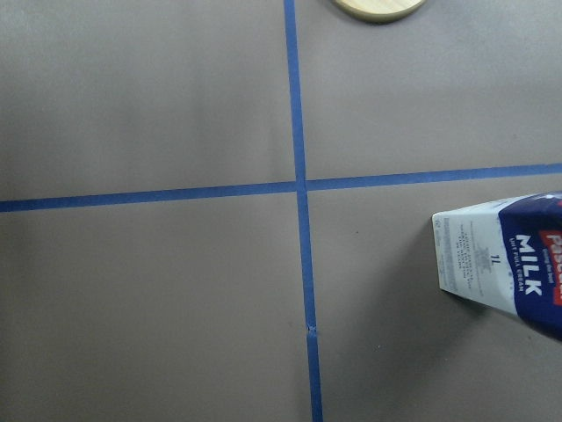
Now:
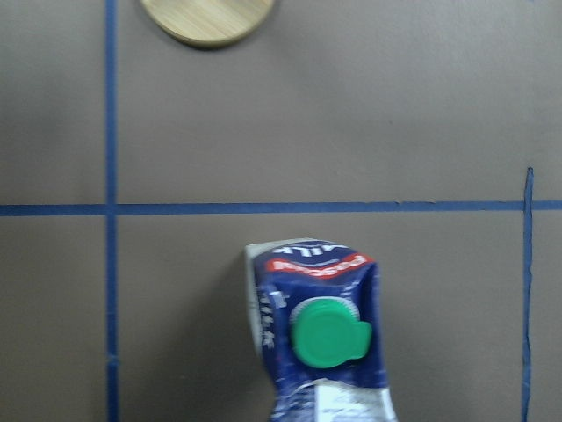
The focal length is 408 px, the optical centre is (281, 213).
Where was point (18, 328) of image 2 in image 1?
[222, 305]
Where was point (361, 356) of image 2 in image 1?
out of view
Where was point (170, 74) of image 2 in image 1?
[349, 50]
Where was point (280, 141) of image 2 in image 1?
[459, 107]
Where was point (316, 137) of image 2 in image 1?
[494, 101]
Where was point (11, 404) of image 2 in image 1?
[220, 379]
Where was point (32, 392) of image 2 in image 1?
[238, 366]
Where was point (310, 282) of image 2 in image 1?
out of view
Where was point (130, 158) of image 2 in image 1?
[316, 135]
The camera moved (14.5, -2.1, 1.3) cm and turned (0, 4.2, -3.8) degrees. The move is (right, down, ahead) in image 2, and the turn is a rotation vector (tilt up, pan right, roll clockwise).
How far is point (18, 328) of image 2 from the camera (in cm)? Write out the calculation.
Match in image 1: (222, 305)
Lens distortion: small
Without the rotation = (222, 305) rotated by (0, -4.2, 3.8) degrees = (185, 301)
Parallax in x = 185 - 18 = 167 px
Pixels from centre = 185 - 281 = -96 px
Depth = (focal length × move right - pixels from centre × move ahead) / parallax = (408 × 14.5 - (-96) × 1.3) / 167 = (5916 - (-124.8)) / 167 = 6040.8 / 167 = 36.2 cm
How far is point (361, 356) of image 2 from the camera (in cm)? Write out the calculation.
Match in image 1: out of view, so can't triangulate
Depth by eye ≈ 19.5 cm
